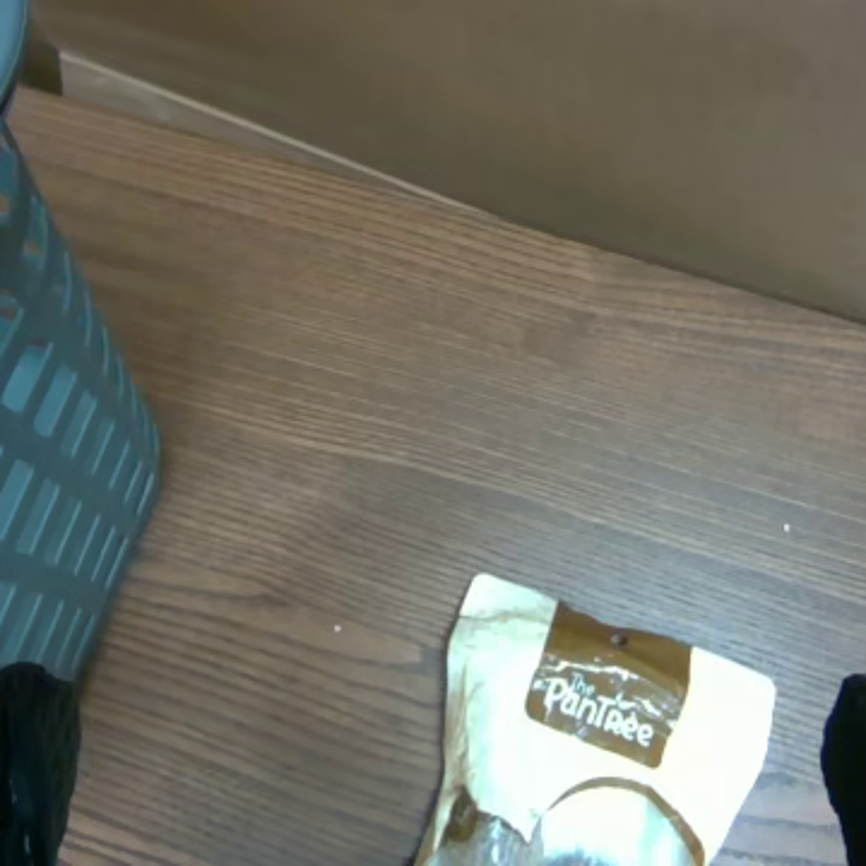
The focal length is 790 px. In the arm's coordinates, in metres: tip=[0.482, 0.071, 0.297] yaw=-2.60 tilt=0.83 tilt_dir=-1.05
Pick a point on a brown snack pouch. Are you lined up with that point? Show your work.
Brown snack pouch: at (609, 722)
Going straight down, the gripper lands at: (418, 736)
Offset right in the image ≈ 0.087 m
Offset up in the image ≈ 0.006 m
Image right, in the arm's axes = (cos(yaw), sin(yaw)) = (cos(-2.60), sin(-2.60)) = (-0.857, -0.516)
Image up, in the arm's axes = (-sin(yaw), cos(yaw)) = (0.516, -0.857)
Move = offset right * image right + offset up * image up = 0.087 * (-0.857, -0.516) + 0.006 * (0.516, -0.857) = (-0.071, -0.050) m
Target = tip + move = (0.482, 0.071) + (-0.071, -0.050) = (0.411, 0.021) m
Distance to move = sqrt((-0.071)^2 + (-0.050)^2) = 0.087 m
Lined up (within 0.02 m)? 0.087 >= 0.02, so no
